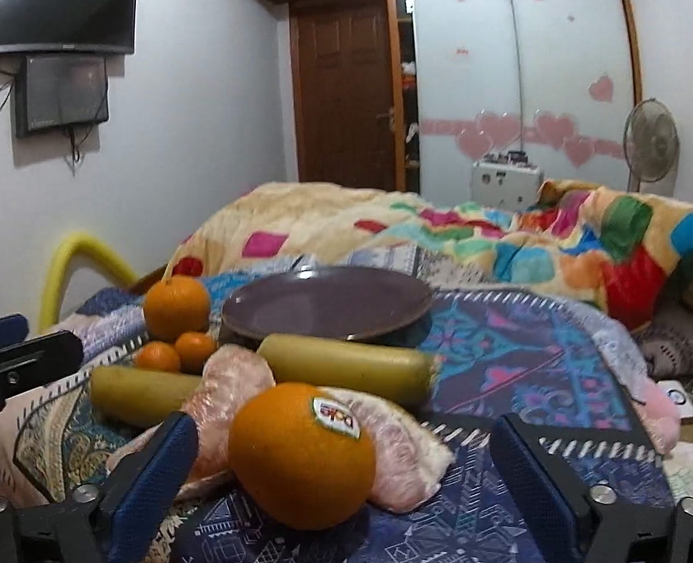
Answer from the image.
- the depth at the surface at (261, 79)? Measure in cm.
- Somewhere near 240.3 cm.
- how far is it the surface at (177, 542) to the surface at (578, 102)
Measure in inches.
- I'd say 95.2 in.
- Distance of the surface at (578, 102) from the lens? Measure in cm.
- The depth is 164.8 cm.
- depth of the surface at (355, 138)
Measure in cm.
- The depth is 271.1 cm.
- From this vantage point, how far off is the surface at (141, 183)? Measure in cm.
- The camera is 143.7 cm from the surface at (141, 183).
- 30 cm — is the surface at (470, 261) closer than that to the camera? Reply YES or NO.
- NO
